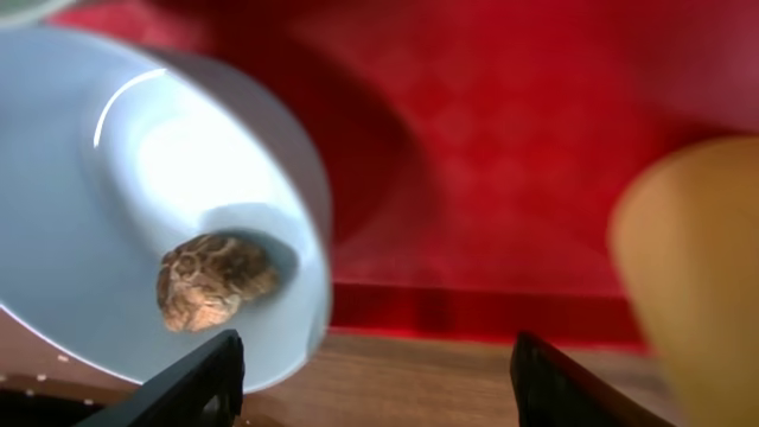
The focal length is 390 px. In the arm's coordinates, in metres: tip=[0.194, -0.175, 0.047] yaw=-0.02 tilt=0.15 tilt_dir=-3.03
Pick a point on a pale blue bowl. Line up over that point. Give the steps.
Pale blue bowl: pixel (108, 191)
Spot straight below the gripper: (399, 244)
Error right in the picture ≈ -0.100 m
Error up in the picture ≈ 0.019 m
Picture right, in the arm's axes = (cos(yaw), sin(yaw)) = (cos(-0.02), sin(-0.02)) = (1.000, -0.020)
Picture up, in the arm's axes = (-sin(yaw), cos(yaw)) = (0.020, 1.000)
Move = error right × picture right + error up × picture up = -0.100 × (1.000, -0.020) + 0.019 × (0.020, 1.000) = (-0.100, 0.021) m
Goal = tip + move = (0.194, -0.175) + (-0.100, 0.021) = (0.094, -0.154) m
Length of the move = √((-0.100)² + 0.021²) = 0.102 m
Lined up already (within 0.02 m)? 0.102 ≥ 0.02, so no
